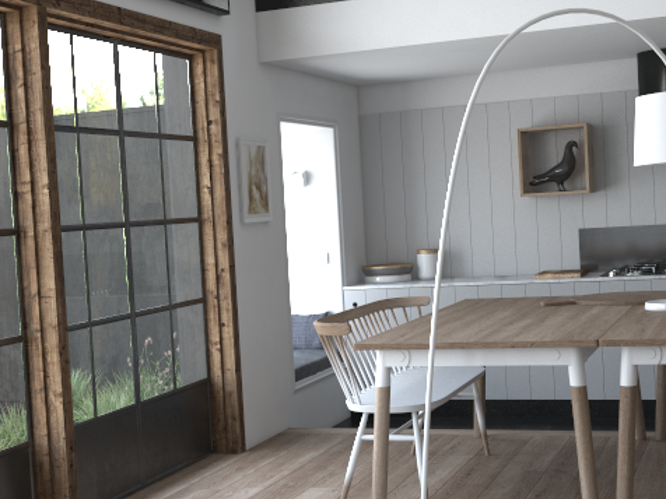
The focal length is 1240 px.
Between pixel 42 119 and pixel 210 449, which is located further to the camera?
pixel 210 449

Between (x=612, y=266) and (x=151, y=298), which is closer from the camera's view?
(x=151, y=298)

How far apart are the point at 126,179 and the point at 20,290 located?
3.52 feet

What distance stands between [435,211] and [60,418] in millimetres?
4366

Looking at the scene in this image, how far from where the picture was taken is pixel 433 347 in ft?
15.3

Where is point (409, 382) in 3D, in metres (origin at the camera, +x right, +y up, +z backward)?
(0.35, -0.62, -5.77)

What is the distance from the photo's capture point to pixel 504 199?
28.3 feet

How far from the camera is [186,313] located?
252 inches

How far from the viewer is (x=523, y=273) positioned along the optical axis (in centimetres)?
861

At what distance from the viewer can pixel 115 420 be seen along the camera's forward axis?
562 centimetres

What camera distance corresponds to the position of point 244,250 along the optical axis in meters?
6.80

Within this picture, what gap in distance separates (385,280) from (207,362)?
2.24m

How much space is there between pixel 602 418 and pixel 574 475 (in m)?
2.28

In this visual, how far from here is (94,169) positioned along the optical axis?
554cm

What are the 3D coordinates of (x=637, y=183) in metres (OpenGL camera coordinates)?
(1.99, 0.43, -8.35)

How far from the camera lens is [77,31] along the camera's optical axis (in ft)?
17.9

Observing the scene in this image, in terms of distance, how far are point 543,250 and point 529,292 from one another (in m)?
0.62

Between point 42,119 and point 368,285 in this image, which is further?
point 368,285

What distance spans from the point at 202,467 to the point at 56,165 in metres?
2.03

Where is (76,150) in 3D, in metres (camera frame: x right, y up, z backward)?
(-1.14, 0.44, -5.40)

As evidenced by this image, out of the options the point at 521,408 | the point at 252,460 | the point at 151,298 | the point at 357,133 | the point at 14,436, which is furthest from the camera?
the point at 357,133

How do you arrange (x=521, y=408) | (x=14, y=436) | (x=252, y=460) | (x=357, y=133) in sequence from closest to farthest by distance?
1. (x=14, y=436)
2. (x=252, y=460)
3. (x=521, y=408)
4. (x=357, y=133)

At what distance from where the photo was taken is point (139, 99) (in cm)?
599
